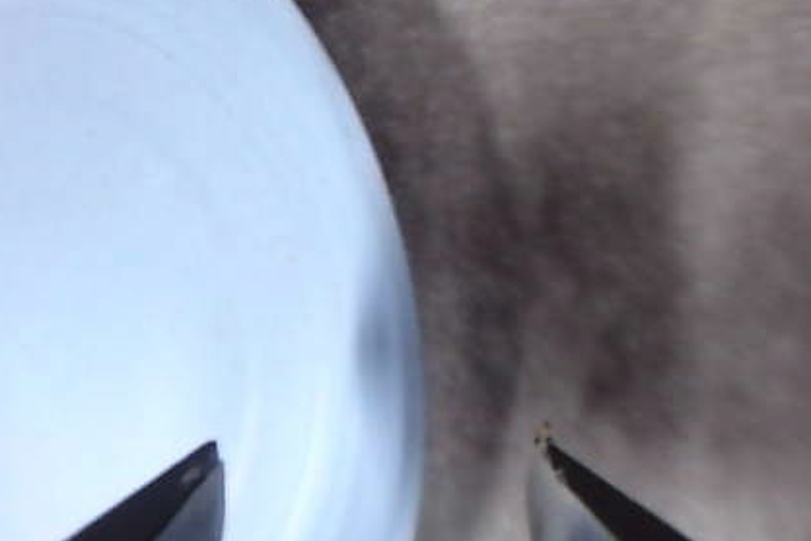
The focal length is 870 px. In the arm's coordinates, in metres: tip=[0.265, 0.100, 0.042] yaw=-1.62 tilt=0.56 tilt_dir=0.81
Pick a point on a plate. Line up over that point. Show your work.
Plate: at (70, 228)
Where the gripper would land: (462, 462)
Error right in the image: about -0.081 m
Error up in the image: about 0.041 m
Image right, in the arm's axes = (cos(yaw), sin(yaw)) = (cos(-1.62), sin(-1.62)) = (-0.049, -0.999)
Image up, in the arm's axes = (-sin(yaw), cos(yaw)) = (0.999, -0.049)
Move = error right * image right + error up * image up = -0.081 * (-0.049, -0.999) + 0.041 * (0.999, -0.049) = (0.045, 0.079) m
Target = tip + move = (0.265, 0.100) + (0.045, 0.079) = (0.310, 0.179) m
Length of the move = sqrt(0.045^2 + 0.079^2) = 0.091 m
Lined up before moving (within 0.02 m)? 0.091 >= 0.02, so no
